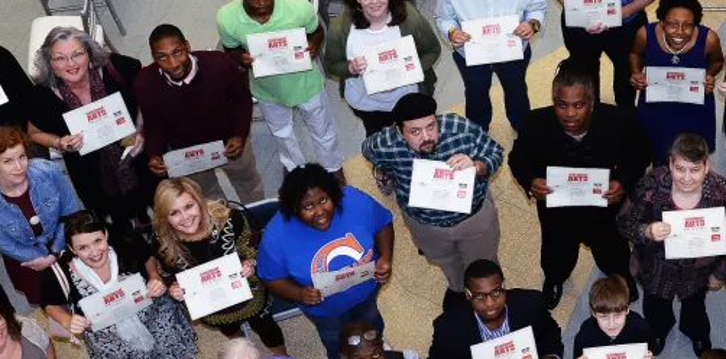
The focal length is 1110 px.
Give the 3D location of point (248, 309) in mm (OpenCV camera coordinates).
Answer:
(-600, 683, 5926)

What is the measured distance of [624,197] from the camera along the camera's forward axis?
18.9 ft

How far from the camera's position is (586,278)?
6859 mm

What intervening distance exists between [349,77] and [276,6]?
572 mm

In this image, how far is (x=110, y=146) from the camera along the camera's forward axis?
653 cm

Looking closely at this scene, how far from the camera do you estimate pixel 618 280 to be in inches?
194

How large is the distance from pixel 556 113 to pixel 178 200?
1.90 m

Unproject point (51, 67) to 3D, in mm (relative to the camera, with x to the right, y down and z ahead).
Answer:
(-1697, -609, 6391)

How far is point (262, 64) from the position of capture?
6.51 meters

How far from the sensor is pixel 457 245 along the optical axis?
235 inches

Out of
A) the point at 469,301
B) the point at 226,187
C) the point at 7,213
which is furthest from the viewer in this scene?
the point at 226,187

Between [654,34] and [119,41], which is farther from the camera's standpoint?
[119,41]

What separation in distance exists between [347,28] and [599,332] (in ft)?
7.84

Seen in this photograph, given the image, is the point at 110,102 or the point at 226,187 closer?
the point at 110,102

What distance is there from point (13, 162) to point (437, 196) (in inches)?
83.8

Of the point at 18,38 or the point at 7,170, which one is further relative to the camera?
the point at 18,38

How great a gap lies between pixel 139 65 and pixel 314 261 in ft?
6.18

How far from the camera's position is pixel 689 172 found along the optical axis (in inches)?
200

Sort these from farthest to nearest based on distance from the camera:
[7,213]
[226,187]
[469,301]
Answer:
[226,187] > [7,213] > [469,301]

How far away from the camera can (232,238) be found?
563 cm

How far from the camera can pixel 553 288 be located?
663cm

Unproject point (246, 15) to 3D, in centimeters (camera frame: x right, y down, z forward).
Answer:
(-66, -94, 658)

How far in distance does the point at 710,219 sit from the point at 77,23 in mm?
4646
